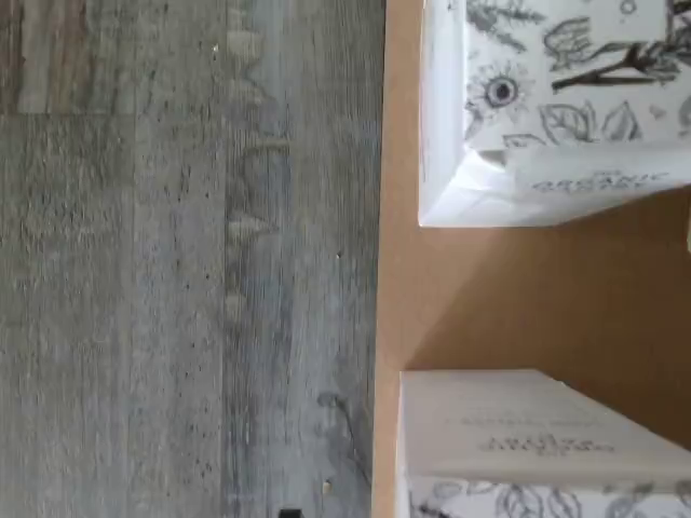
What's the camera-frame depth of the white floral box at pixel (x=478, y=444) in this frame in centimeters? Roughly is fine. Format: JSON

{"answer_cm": 16}

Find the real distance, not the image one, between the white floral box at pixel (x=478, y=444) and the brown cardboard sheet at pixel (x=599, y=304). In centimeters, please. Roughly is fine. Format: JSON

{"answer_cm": 18}

